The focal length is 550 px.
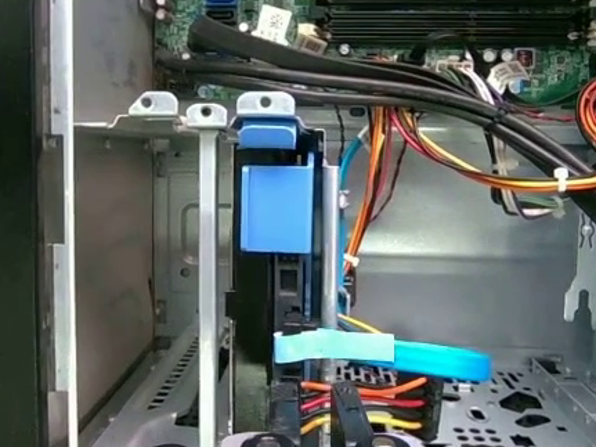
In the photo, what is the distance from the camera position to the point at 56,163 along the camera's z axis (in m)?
0.154

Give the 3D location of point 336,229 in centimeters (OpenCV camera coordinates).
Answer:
(1.2, 0.2, 17.6)

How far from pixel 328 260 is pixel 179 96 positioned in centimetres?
16.5

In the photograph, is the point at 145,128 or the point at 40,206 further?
the point at 145,128

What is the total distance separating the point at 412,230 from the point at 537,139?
0.347ft

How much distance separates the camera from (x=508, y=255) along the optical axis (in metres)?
0.321

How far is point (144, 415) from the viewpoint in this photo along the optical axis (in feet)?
0.712

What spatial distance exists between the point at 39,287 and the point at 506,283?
0.258 metres

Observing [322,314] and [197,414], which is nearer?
[322,314]

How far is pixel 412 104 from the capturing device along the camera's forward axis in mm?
235

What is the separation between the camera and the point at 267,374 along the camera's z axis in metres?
0.176

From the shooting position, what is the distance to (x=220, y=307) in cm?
17.9

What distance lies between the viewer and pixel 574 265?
0.865 feet

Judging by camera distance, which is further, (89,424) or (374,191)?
(374,191)

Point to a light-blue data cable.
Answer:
(382,353)

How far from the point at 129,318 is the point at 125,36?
138 millimetres

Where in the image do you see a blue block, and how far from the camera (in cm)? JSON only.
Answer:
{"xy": [277, 208], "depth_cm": 16.4}

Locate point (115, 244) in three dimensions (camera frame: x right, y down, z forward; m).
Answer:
(-0.086, 0.010, 0.257)

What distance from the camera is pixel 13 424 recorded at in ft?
0.521
